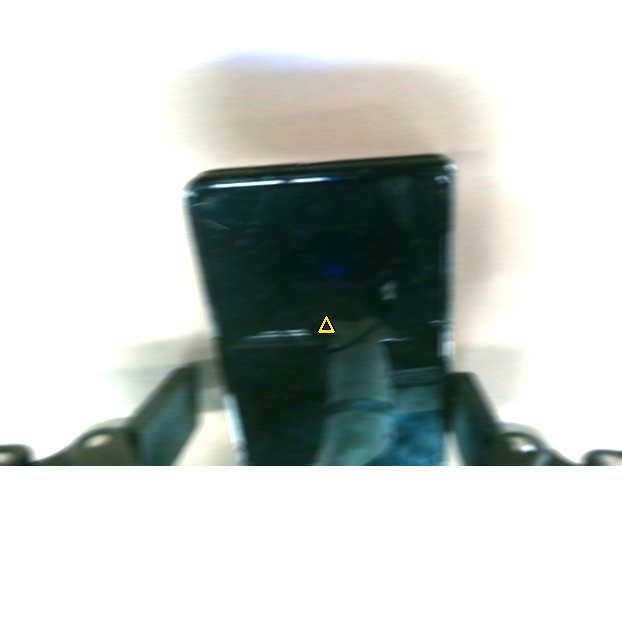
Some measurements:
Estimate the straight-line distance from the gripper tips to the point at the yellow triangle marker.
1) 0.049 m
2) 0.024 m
1
